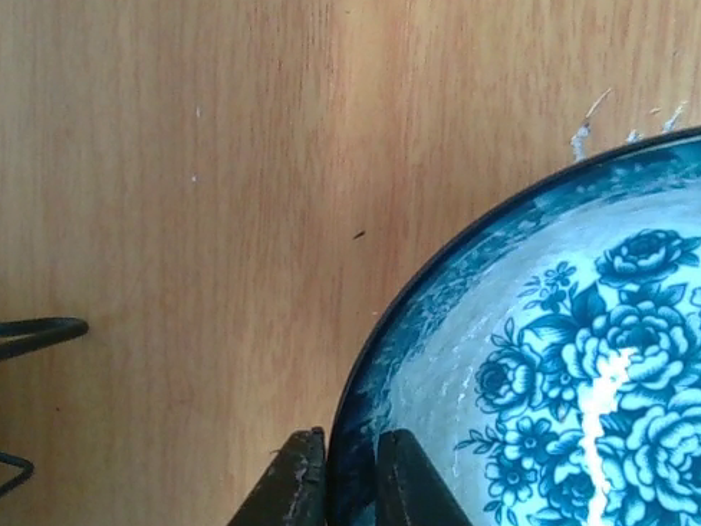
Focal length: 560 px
Of the bowl at x=611, y=424 and point x=270, y=417, the shallower in depth is the bowl at x=611, y=424.
A straight line from the bowl at x=611, y=424 to point x=338, y=167 would be 9.4 centimetres long.
The vector from point x=527, y=104 to point x=606, y=88 has a length of 2.0 centimetres.
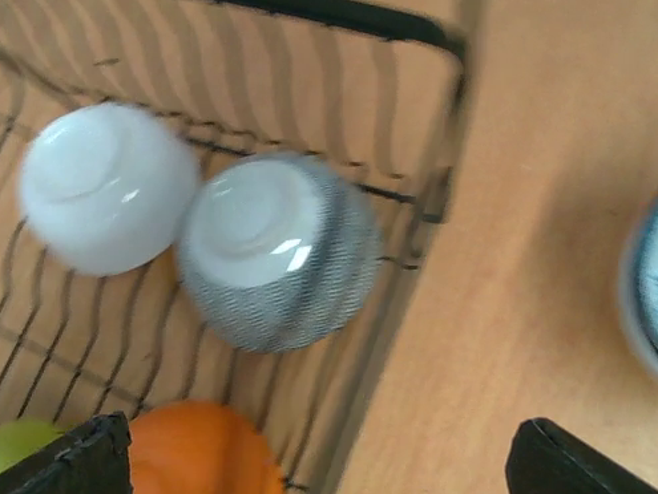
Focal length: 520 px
Of point x=346, y=84 and the grey speckled bowl at x=278, y=252, the shallower in depth is the grey speckled bowl at x=278, y=252.
A straight line from the grey speckled bowl at x=278, y=252 to point x=5, y=380 would be 25.3 centimetres long.
The vector from point x=346, y=84 to point x=440, y=252 has a length of 13.5 centimetres.
